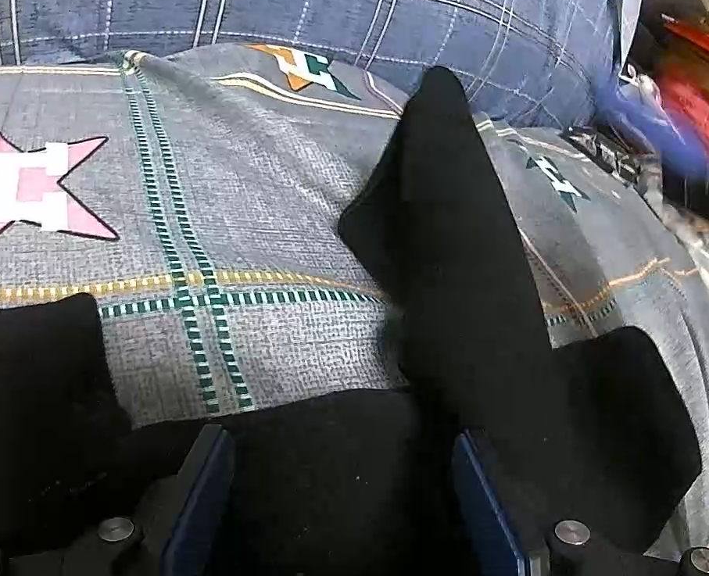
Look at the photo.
- Estimate the extra distance from the camera to the surface at (589, 105) compared with the surface at (66, 98). Roughly is fine.
- It's 433 millimetres deeper.
- Of the grey patterned bedsheet seen at (207, 205) and the surface at (594, 133), which has the smaller depth?
- Looks like the grey patterned bedsheet seen at (207, 205).
- What's the depth to the surface at (80, 91)? Roughly is fine.
- It's about 223 millimetres away.
- Looking at this photo, what's the depth of the surface at (501, 510)? Roughly is fine.
- Somewhere near 81 millimetres.
